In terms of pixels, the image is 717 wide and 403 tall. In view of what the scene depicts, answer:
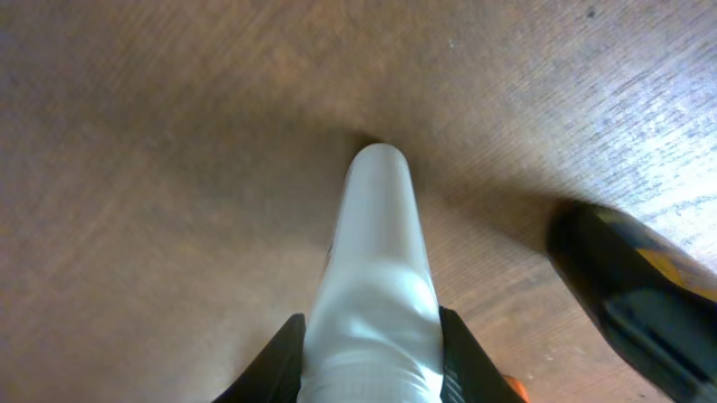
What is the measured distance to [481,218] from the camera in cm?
16.5

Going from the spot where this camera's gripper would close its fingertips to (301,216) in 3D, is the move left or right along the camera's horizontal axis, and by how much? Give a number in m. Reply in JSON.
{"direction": "left", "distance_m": 0.025}

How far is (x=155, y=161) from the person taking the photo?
16.3 centimetres

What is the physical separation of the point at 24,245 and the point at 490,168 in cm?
23.8

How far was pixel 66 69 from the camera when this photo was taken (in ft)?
0.486

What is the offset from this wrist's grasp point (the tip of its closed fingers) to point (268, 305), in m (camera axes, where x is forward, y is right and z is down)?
(0.100, -0.047, 0.021)

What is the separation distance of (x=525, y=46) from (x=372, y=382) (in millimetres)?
126

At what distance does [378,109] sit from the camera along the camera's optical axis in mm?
146

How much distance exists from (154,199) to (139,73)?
0.190 feet

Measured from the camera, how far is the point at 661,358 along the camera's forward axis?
10.4cm

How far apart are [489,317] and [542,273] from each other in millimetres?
36

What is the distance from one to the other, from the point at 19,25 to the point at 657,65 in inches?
9.62

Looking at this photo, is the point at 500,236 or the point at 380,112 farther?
the point at 500,236

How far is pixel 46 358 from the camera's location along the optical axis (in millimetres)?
228

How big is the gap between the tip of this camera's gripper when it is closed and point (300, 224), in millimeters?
85

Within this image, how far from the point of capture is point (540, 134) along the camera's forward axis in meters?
0.146

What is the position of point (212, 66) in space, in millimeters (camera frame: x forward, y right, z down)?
(144, -57, -53)

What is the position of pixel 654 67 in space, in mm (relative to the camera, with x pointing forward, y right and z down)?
(133, 111, -49)

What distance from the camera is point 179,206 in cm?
17.2

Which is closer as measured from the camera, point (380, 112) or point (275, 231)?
point (380, 112)

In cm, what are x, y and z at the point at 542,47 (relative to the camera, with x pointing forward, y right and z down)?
(13.3, 6.9, -5.6)

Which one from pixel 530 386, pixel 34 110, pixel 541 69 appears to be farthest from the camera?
pixel 530 386

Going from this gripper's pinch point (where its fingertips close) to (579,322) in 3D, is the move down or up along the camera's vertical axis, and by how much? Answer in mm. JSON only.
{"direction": "down", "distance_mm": 29}

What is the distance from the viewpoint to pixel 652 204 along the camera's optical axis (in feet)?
0.512

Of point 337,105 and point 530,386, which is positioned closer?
point 337,105

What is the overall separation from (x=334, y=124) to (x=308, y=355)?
0.317 ft

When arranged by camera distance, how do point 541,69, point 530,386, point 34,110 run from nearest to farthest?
point 541,69 < point 34,110 < point 530,386
